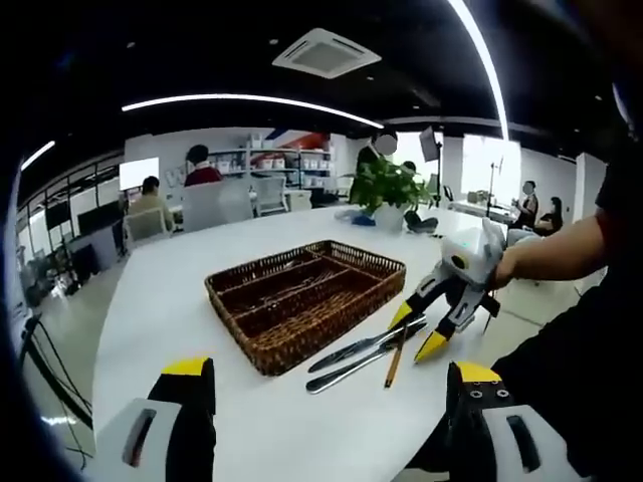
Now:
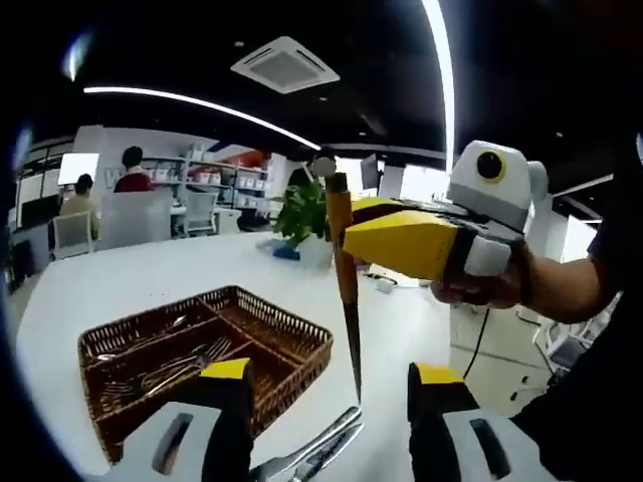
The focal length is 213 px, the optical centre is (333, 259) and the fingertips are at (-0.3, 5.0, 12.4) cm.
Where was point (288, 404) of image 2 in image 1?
[375, 308]
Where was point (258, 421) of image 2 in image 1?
[355, 311]
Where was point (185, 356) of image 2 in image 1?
[296, 285]
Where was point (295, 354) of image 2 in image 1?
[380, 278]
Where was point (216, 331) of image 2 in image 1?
[320, 267]
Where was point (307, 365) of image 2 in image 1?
[390, 280]
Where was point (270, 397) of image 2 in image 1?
[363, 297]
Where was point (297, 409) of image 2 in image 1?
[380, 313]
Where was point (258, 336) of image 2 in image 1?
[354, 266]
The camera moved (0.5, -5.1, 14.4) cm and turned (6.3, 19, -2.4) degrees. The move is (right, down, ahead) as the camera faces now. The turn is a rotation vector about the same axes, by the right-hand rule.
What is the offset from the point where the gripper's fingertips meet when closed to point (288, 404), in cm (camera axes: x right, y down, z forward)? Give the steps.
Same point in image 1: (375, 308)
Lens distortion: too large to triangulate
Depth ≈ 21.4 cm
Right of the camera ≈ -5.5 cm
Down from the camera ≈ 17.8 cm
From the fingertips = (right, down, depth) - fingertips = (-5.5, 17.8, 21.4) - (-0.3, 5.0, 12.4) = (-5.2, 12.8, 9.0) cm
Between the fingers? no
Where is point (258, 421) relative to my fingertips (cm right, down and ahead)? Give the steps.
Same point in image 1: (355, 311)
Lens distortion: too large to triangulate
Depth ≈ 16.3 cm
Right of the camera ≈ -7.7 cm
Down from the camera ≈ 16.7 cm
From the fingertips = (right, down, depth) - fingertips = (-7.7, 16.7, 16.3) - (-0.3, 5.0, 12.4) = (-7.4, 11.7, 3.9) cm
Between the fingers? no
